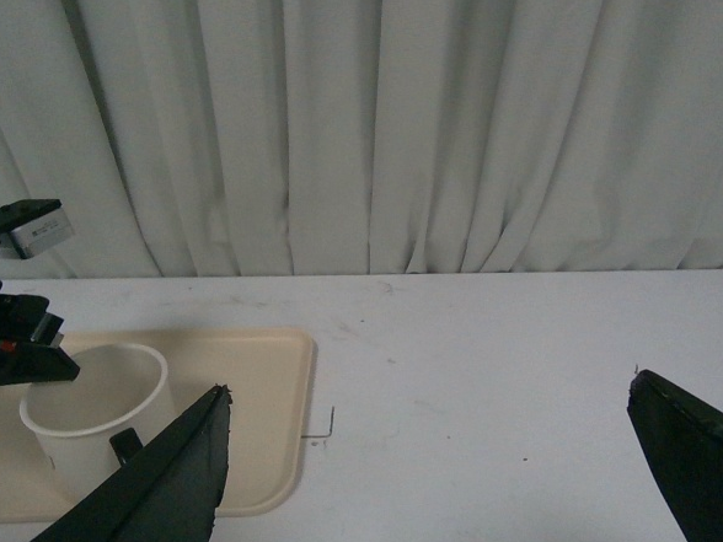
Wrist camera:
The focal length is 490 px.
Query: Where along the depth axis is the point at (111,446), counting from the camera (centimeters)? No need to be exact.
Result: Approximately 34 cm.
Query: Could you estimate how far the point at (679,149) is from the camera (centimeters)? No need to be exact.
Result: Somewhere near 54 cm.
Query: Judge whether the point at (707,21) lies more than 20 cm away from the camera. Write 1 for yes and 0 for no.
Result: 1
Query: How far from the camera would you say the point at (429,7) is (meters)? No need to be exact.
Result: Its depth is about 0.46 m.
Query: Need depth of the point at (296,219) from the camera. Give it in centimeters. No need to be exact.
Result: It's roughly 60 cm from the lens.
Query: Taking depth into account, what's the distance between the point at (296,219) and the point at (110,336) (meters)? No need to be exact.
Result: roughly 0.25 m
